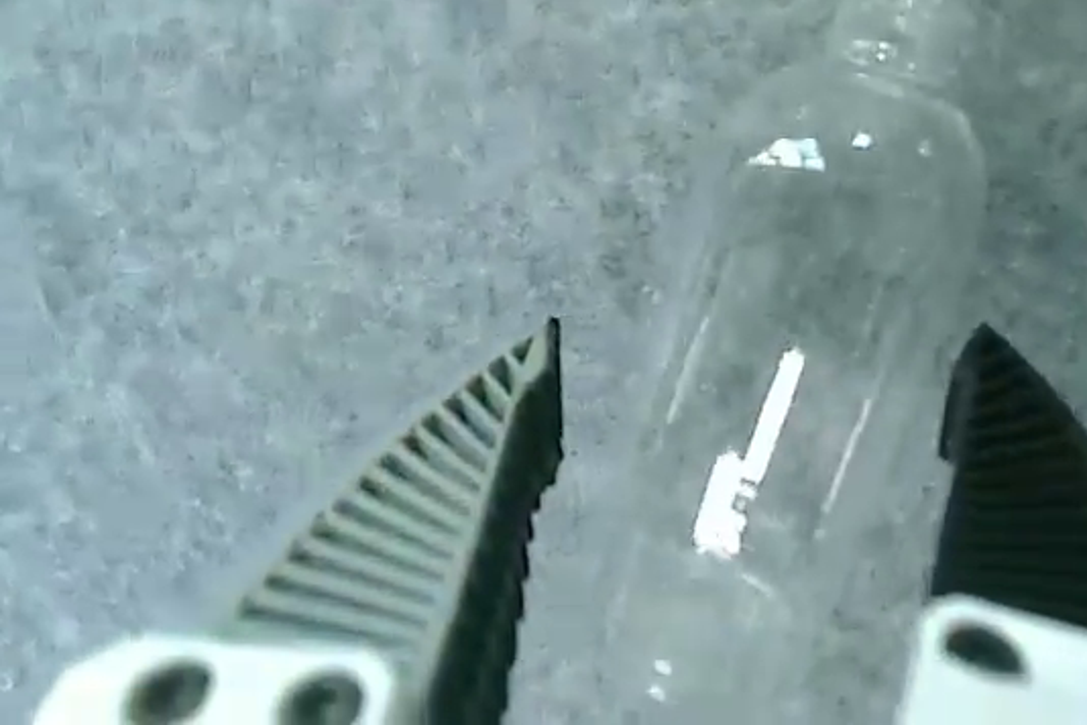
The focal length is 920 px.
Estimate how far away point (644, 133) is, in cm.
16.4
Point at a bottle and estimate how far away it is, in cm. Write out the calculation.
Location: (843, 184)
Opposite edges: (677, 324), (927, 382)
Apparent size = √((927 - 677)² + (382 - 324)²) = 257 px
True size ≈ 4.4 cm
Distance = focal length × true size / apparent size = 920 × 4.4 / 257 = 15.8 cm
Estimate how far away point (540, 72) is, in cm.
16.8
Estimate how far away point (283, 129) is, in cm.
18.1
